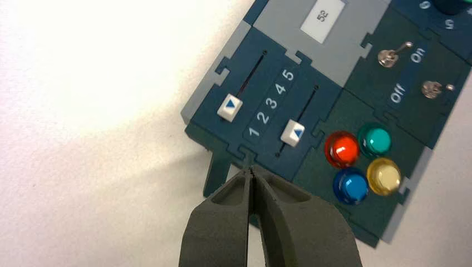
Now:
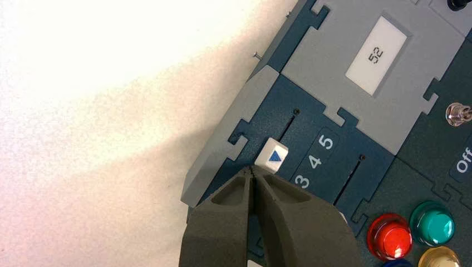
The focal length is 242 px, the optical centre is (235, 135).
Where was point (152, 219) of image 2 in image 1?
[156, 163]
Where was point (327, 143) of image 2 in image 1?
[289, 75]
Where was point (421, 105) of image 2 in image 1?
[359, 51]
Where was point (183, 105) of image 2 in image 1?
[183, 71]
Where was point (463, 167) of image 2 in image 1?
[396, 98]
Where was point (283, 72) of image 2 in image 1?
[254, 25]
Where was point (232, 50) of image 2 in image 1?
[221, 29]
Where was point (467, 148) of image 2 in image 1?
[397, 84]
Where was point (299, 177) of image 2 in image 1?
[268, 99]
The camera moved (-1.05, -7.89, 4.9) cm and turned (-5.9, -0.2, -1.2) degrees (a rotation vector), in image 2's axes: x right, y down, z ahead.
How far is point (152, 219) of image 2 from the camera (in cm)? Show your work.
Match in image 1: (156, 163)
Lens distortion: small
Without the rotation = (156, 163) rotated by (5.9, 0.2, 1.2) degrees = (157, 136)
Disparity in y = 136 - 219 = -83 px
Pixels from centre = 136 - 135 = 1 px
Depth = (focal length * move down - pixels from centre * move ahead) / disparity = (242 * (-7.89) - 1 * 4.9) / (-83) = (-1909.38 - 4.9) / (-83) = -1914.28 / (-83) = 23.1 cm
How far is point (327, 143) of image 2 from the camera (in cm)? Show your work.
Match in image 1: (289, 75)
Lens distortion: small
Without the rotation = (289, 75) rotated by (5.9, 0.2, 1.2) degrees = (293, 49)
Disparity in y = 49 - 143 = -94 px
Pixels from centre = 49 - 135 = -86 px
Depth = (focal length * move down - pixels from centre * move ahead) / disparity = (242 * (-7.89) - (-86) * 4.9) / (-94) = (-1909.38 - (-421.4)) / (-94) = -1487.98 / (-94) = 15.8 cm
